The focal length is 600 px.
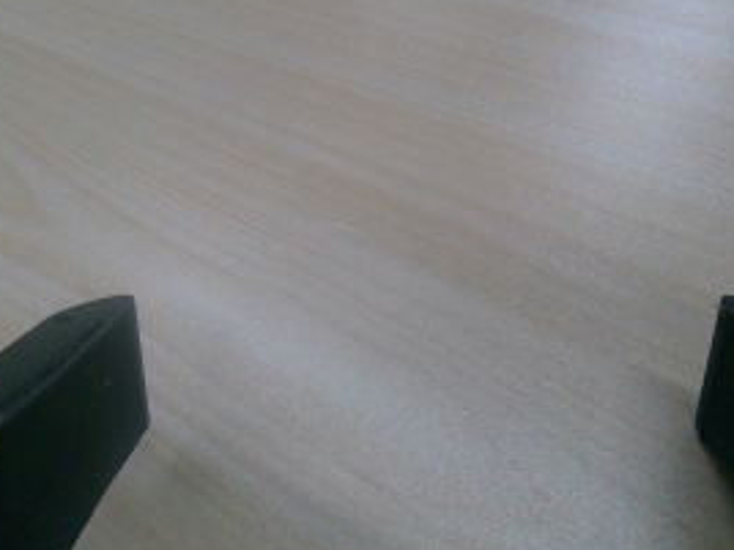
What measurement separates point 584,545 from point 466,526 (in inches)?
0.67

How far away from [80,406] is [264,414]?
0.04 m

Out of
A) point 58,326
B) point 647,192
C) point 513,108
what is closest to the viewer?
point 58,326

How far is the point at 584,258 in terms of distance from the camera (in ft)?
0.38

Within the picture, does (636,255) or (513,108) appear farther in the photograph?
(513,108)

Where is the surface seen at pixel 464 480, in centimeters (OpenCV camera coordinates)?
(1.5, 3.2, 9.3)

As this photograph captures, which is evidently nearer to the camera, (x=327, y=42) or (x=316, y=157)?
(x=316, y=157)

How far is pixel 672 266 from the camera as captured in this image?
114 millimetres

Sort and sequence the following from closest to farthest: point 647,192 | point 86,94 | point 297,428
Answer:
point 297,428, point 647,192, point 86,94

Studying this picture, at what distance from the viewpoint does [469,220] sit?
125 mm

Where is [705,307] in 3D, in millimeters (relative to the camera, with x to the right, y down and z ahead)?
(61, 6, 107)

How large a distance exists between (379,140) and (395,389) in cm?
6.5

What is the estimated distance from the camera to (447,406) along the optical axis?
10.1 centimetres

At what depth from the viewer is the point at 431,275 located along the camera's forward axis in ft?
0.39

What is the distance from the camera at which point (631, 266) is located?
115mm

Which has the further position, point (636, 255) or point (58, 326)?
point (636, 255)

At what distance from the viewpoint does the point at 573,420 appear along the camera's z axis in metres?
0.10

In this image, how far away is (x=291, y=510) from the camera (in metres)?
0.09

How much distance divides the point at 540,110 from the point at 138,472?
0.12 metres

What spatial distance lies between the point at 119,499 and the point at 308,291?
0.05 m

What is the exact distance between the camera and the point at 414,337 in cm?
11.0

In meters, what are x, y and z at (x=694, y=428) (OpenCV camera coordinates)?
(0.053, 0.025, 0.096)
